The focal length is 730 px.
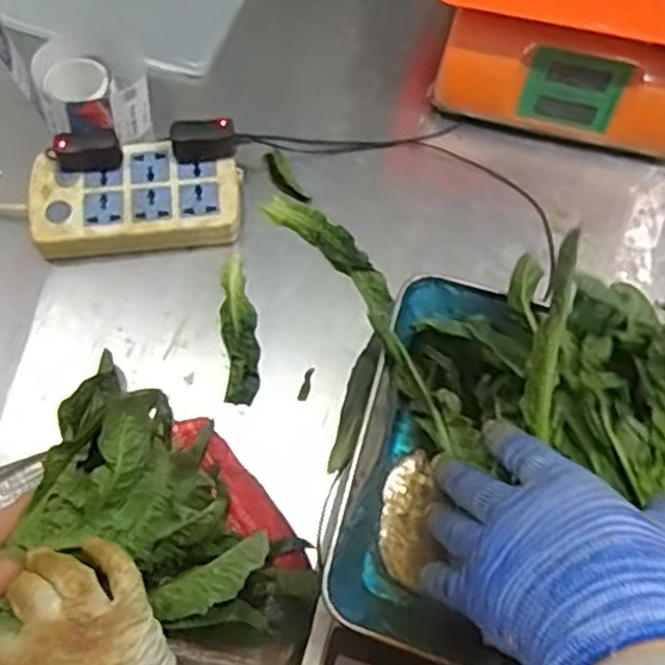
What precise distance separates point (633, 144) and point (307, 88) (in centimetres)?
30.7

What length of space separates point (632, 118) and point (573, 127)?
4.7cm

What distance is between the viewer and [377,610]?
425 millimetres

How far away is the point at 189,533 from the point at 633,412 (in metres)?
0.267

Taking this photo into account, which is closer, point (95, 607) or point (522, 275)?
point (95, 607)

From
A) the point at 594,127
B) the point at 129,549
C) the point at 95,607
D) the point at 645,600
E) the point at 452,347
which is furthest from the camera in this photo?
the point at 594,127

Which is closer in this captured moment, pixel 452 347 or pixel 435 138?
pixel 452 347

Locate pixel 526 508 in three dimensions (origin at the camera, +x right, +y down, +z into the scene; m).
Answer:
(0.086, 0.080, 0.344)

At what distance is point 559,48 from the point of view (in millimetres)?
649

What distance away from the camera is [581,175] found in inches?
27.38

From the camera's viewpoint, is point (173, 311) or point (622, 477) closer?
point (622, 477)

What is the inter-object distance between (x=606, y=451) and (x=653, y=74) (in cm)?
38.9

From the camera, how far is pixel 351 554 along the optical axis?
1.428 feet

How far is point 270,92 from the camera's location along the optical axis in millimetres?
734

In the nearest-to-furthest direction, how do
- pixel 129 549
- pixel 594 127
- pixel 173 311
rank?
pixel 129 549 < pixel 173 311 < pixel 594 127

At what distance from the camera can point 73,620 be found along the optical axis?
366 millimetres

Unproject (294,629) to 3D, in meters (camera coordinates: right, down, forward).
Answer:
(-0.025, 0.184, 0.453)

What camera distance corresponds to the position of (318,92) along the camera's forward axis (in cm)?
73.9

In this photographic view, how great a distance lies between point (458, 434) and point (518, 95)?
37.3cm

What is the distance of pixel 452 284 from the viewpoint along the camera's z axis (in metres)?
0.514

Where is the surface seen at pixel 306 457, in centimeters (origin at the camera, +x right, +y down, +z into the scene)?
(-2.2, 9.6, 56.3)

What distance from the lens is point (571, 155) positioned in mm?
705

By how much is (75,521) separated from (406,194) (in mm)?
422
